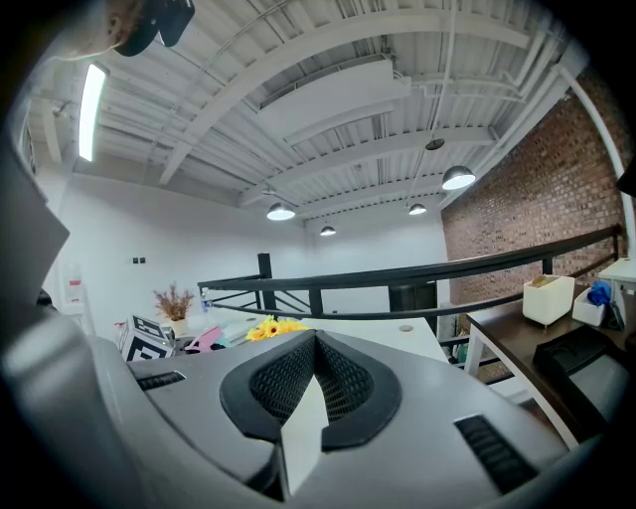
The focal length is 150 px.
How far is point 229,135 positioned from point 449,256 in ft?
21.726

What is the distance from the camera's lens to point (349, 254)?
5.605 meters

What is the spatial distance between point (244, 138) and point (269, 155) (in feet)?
1.846

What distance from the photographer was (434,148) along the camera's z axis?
1574 mm

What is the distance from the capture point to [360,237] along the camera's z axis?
5.483 m

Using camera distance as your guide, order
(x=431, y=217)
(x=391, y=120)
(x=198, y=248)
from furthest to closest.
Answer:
(x=431, y=217), (x=198, y=248), (x=391, y=120)

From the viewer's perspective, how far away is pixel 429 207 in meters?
4.615

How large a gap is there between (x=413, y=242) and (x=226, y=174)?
5.822 m

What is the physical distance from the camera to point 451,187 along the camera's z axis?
5.534ft

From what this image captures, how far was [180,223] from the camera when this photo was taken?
6.849 feet

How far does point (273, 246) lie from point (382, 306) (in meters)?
4.257

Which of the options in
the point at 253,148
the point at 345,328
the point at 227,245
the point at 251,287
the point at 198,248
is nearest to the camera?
the point at 345,328

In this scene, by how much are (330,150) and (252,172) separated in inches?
62.61

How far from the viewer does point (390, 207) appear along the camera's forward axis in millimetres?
5120

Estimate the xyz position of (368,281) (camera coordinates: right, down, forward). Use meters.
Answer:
(0.244, 0.140, 0.716)

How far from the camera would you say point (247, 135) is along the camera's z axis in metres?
1.796

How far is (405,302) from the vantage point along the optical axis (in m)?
5.254

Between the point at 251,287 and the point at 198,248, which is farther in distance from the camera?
the point at 198,248

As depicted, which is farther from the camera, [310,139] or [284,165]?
[284,165]

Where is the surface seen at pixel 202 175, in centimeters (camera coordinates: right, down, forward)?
(-227.3, -152.7, 230.8)

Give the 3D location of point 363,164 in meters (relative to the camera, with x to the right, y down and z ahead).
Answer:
(0.962, -1.929, 2.909)

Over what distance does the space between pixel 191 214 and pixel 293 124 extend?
2.378 meters

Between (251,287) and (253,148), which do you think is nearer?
(251,287)
